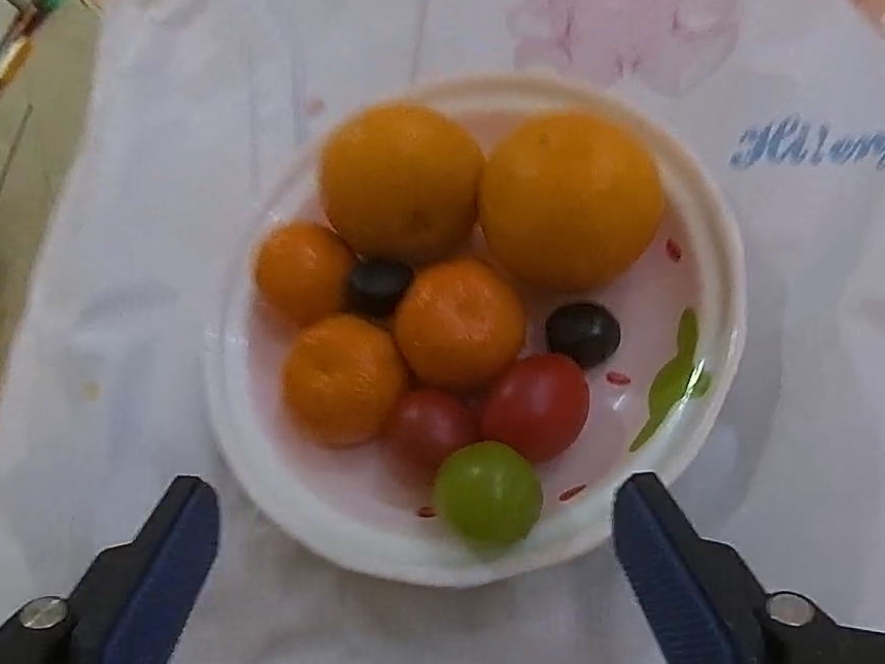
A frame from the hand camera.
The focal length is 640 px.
[request] If you covered the half of the photo that does show the part of the white plate seen at <714, 260>, which half would stay visible, right or left?
A: left
B: right
[reply] A
[request] If a curtain were drawn across the photo starting from the left edge, would the white plate seen at <714, 260> be hidden before the centre is?
A: no
B: yes
[reply] A
